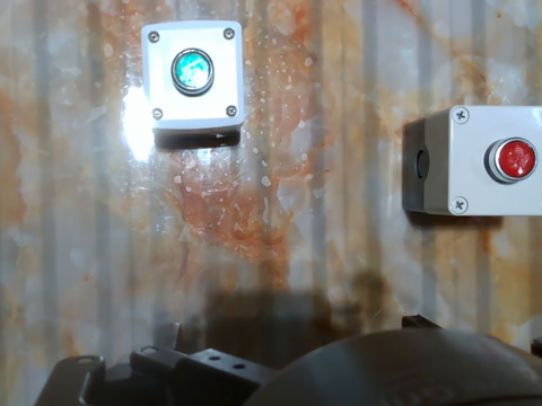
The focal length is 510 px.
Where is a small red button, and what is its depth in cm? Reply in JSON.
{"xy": [516, 158], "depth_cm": 33.2}
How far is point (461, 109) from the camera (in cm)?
34.5
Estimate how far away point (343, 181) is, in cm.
42.9
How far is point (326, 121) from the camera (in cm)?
42.8
